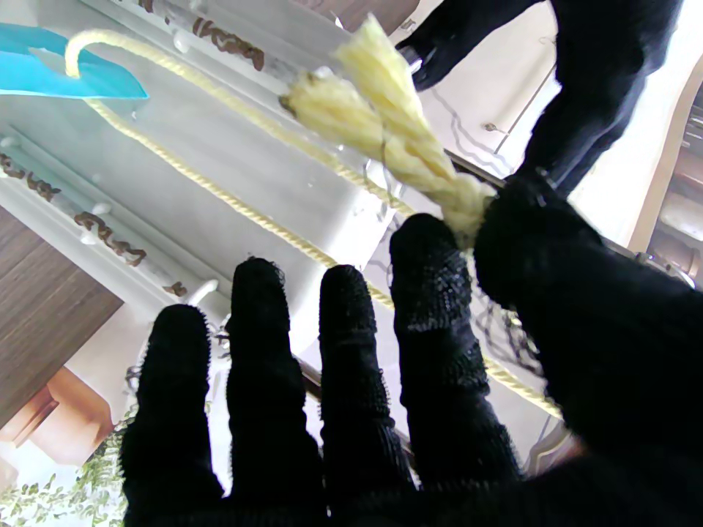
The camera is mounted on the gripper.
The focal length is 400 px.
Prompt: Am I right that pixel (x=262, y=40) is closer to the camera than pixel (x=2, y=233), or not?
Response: yes

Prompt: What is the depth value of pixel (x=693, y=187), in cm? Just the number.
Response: 63.4

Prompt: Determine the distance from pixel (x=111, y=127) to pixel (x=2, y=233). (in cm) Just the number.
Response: 25.5

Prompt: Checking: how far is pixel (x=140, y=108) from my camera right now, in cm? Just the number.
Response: 21.4

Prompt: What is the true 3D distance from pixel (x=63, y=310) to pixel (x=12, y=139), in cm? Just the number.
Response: 35.1

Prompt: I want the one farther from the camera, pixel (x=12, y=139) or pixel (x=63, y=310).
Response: pixel (x=63, y=310)

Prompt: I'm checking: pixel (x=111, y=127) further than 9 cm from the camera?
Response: yes

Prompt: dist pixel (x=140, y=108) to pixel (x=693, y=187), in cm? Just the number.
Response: 76.3

